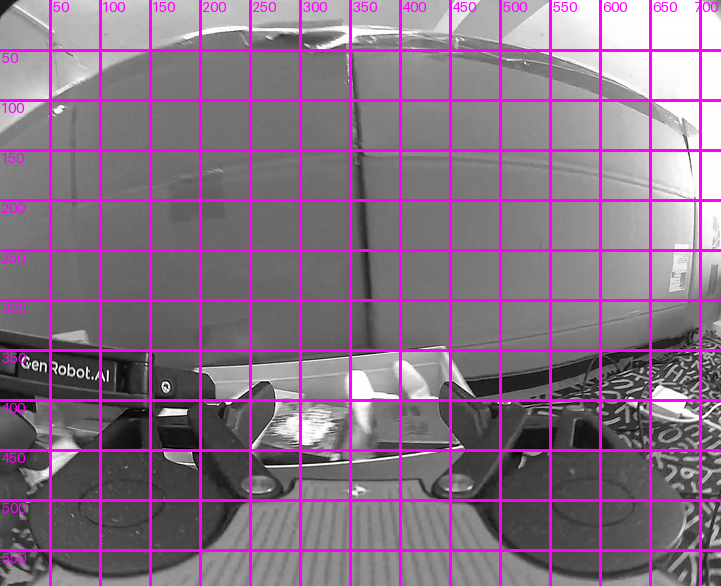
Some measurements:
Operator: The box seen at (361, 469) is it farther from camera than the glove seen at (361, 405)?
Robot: No
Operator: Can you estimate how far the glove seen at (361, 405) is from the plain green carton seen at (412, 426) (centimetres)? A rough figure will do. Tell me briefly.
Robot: Estimated: 6cm.
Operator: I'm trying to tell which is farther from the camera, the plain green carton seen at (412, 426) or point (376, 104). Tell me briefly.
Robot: Point (376, 104).
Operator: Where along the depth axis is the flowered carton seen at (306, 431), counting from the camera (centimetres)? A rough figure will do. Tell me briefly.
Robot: Its depth is about 25cm.
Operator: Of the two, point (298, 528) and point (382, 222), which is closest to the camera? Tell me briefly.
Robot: Point (298, 528), it seems.
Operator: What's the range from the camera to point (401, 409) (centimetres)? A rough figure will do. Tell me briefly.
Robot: Around 26cm.
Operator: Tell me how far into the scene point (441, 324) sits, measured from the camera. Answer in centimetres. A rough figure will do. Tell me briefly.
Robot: About 38cm.
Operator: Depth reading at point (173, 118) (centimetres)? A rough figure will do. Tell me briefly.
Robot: Somewhere near 28cm.
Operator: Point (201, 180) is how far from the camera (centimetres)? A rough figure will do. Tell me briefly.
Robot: About 31cm from the camera.
